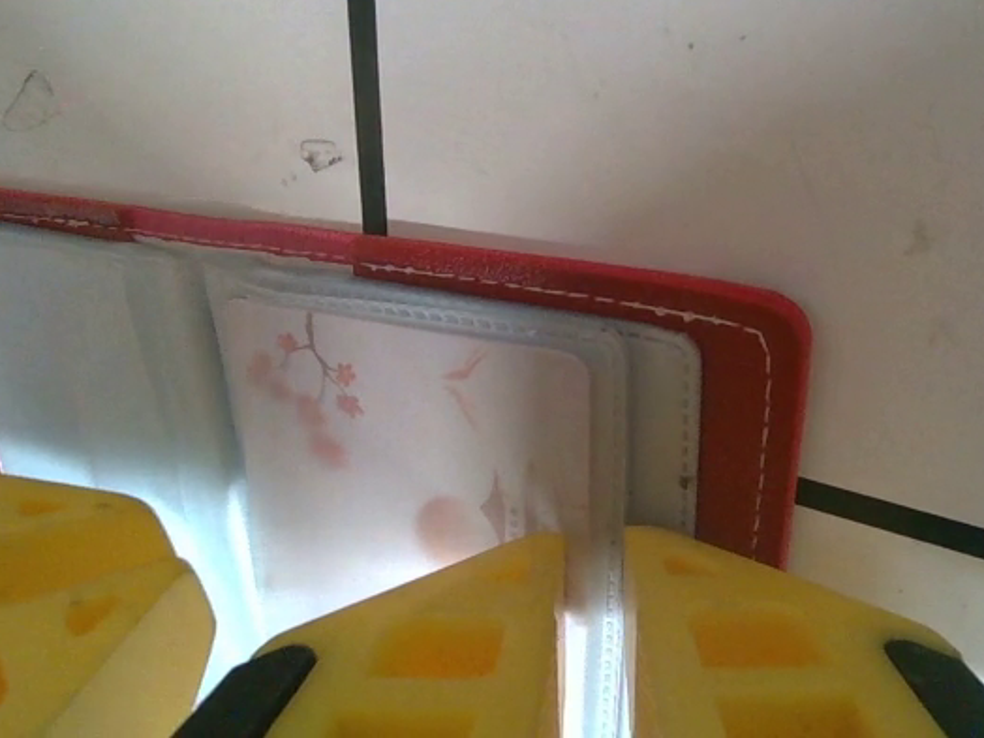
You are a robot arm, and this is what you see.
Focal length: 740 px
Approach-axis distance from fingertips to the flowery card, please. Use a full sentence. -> The along-axis distance from the fingertips to the flowery card works out to 1.0 centimetres.
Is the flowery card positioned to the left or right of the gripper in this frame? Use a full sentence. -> The lateral correction needed for the flowery card is to the left.
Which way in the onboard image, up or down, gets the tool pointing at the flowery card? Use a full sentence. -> From the wrist cam's viewpoint, getting the tool on the flowery card means going up.
